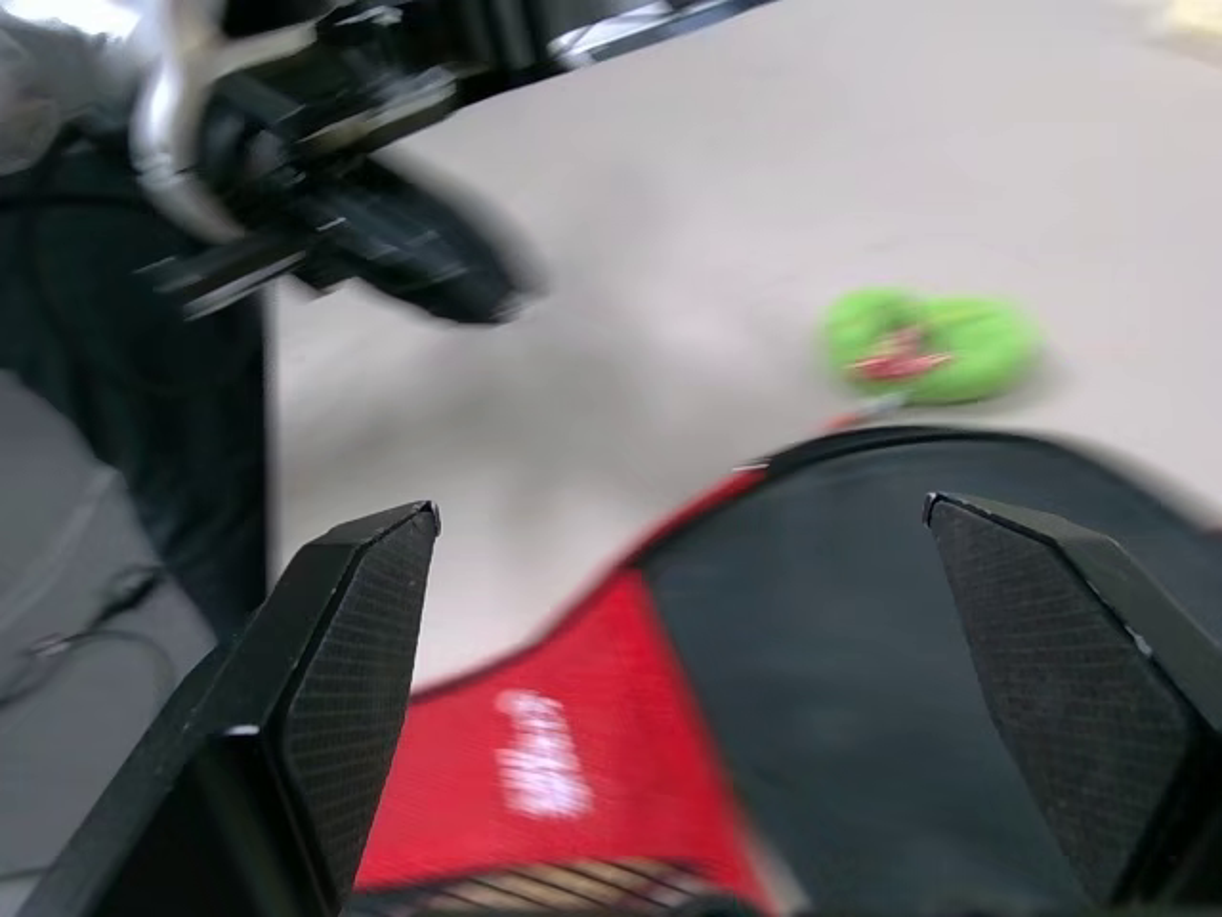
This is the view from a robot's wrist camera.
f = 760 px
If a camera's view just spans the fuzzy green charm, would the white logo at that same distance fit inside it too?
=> Yes
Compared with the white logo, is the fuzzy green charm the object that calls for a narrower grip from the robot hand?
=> No
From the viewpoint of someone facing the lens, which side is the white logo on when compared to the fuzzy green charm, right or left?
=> Right
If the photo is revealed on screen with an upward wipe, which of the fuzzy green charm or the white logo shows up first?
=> The white logo
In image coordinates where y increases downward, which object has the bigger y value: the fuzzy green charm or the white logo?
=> The white logo
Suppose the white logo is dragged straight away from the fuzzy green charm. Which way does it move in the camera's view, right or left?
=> Left
